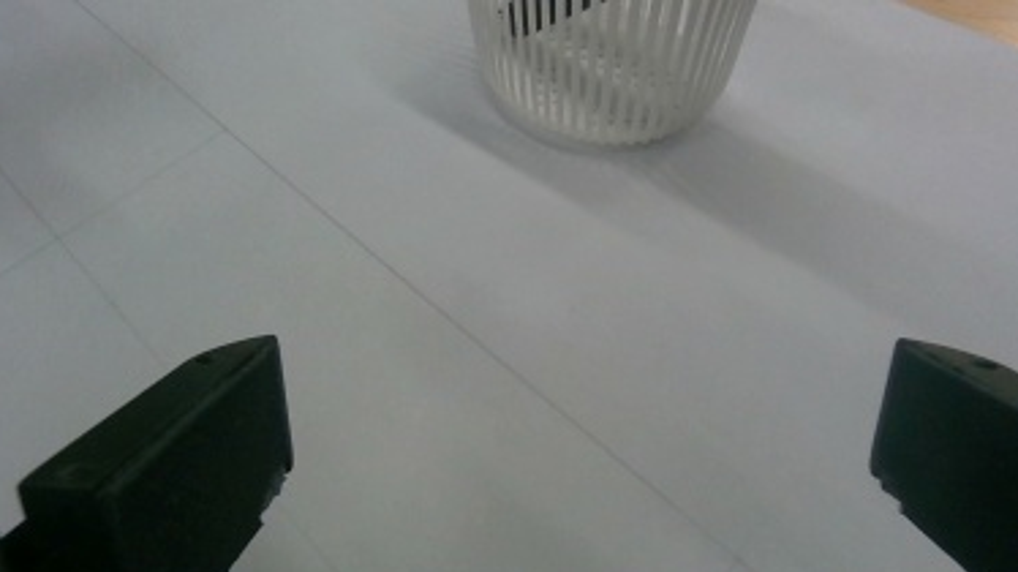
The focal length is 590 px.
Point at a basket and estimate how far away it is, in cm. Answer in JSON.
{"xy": [608, 66], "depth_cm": 23.3}
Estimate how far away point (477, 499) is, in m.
0.20
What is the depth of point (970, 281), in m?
0.23
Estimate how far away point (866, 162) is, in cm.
26.7
